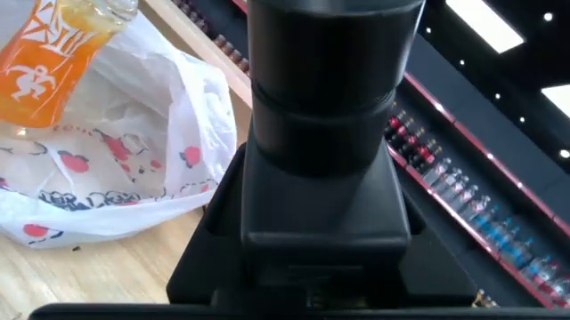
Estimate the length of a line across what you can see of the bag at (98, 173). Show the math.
Physical size ≈ 25.6 cm
Edge pixels: (21, 243), (216, 69)
Size in pixels = √((216 - 21)² + (243 - 69)²) = 261 px
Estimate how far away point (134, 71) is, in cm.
41.4
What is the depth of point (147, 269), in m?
0.29
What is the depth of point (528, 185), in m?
1.80
